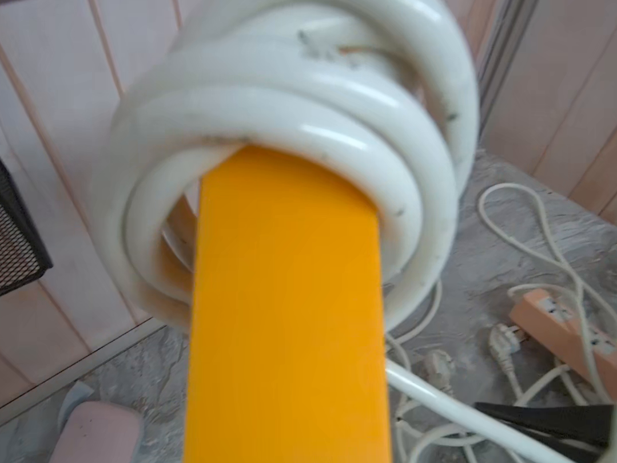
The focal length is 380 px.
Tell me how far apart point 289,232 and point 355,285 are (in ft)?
0.044

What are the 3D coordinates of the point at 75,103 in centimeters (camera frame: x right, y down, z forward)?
(-18.6, -9.4, 30.6)

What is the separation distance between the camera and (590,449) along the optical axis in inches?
8.03

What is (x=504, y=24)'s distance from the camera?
2.190 ft

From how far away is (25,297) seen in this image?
34.3cm

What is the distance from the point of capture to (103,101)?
0.321 meters

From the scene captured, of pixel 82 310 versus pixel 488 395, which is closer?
pixel 82 310

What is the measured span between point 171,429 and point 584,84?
73.1 centimetres

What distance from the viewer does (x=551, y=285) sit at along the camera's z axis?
494 mm

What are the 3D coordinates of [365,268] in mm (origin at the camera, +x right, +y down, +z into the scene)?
(9, 6, 62)

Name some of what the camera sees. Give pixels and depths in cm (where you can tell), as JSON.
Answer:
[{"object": "thick white cord", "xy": [297, 121]}, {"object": "strip", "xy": [285, 341], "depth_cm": 5.8}]

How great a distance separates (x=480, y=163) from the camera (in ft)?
2.288

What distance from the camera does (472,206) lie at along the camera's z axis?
2.054 ft

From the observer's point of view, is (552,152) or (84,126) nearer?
(84,126)

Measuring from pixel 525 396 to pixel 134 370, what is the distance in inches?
17.36

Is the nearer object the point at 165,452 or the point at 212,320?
the point at 212,320

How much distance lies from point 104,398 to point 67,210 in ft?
0.668

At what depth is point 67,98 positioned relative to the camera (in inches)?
11.82
